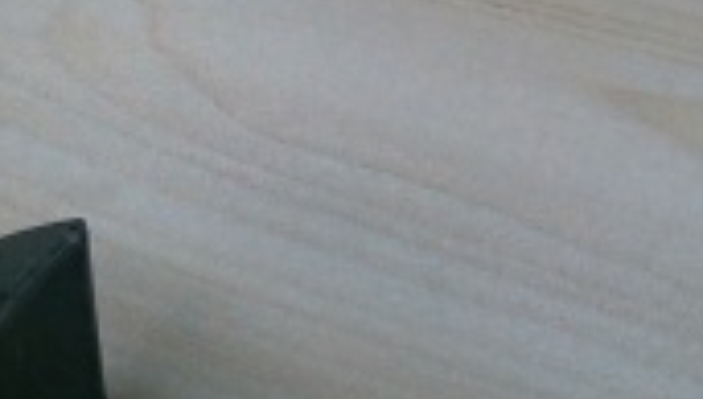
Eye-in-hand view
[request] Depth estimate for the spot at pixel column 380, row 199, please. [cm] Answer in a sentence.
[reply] It's roughly 11.4 cm from the lens.
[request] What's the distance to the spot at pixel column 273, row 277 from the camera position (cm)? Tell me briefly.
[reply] Estimated at 10.9 cm.
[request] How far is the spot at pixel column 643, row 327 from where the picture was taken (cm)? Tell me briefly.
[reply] Estimated at 10.4 cm.
